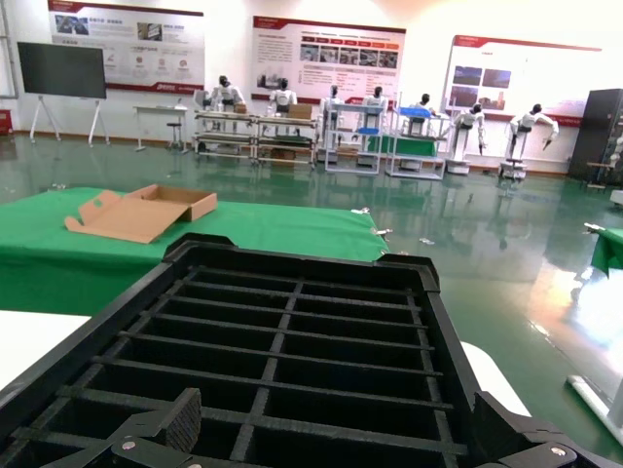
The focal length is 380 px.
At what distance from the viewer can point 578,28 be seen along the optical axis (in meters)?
7.17

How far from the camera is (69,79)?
263.31 inches

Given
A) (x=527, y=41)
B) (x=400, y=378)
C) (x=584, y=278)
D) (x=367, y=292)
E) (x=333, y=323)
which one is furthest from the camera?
(x=527, y=41)

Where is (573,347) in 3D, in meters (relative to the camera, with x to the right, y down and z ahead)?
(1.647, 0.702, 2.386)

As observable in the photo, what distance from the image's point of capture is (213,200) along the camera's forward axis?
1.31 m

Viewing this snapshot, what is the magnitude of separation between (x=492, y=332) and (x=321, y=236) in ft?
6.02

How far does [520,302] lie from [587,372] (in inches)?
31.49

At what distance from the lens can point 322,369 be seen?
1.092 feet

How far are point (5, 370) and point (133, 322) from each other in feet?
0.86

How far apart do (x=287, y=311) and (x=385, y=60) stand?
26.266ft

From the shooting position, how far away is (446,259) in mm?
3582

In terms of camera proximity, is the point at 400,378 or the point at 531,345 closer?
the point at 400,378

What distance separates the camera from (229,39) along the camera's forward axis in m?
7.35

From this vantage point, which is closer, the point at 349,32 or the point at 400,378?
the point at 400,378

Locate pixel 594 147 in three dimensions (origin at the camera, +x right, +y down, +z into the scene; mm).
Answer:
(5356, -1693, 7192)

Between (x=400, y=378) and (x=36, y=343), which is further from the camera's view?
(x=36, y=343)

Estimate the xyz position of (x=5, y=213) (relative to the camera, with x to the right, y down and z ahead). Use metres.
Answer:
(-0.913, -0.070, 1.117)

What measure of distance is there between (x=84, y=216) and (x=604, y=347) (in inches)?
116.21

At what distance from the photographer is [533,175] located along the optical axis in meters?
8.12

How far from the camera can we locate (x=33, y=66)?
263.21 inches

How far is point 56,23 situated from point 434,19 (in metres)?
7.29

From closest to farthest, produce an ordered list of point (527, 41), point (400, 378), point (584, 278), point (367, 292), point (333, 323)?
point (400, 378)
point (333, 323)
point (367, 292)
point (584, 278)
point (527, 41)

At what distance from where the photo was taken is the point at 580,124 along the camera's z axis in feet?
24.87
